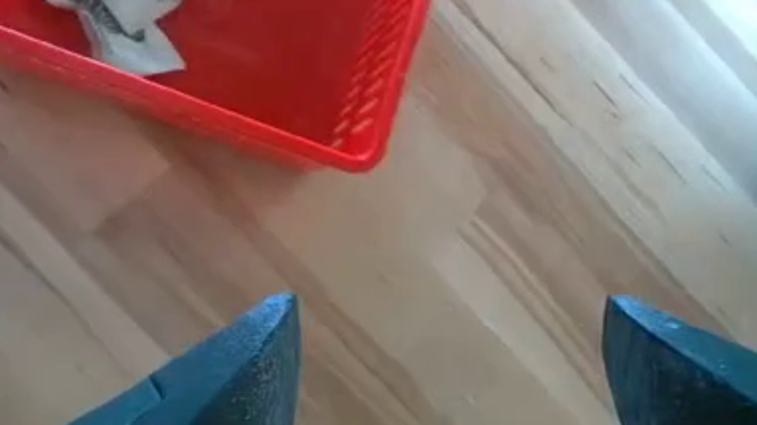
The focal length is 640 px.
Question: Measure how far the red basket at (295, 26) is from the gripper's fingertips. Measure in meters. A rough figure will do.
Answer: approx. 0.17 m

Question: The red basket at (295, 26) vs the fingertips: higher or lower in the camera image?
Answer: higher

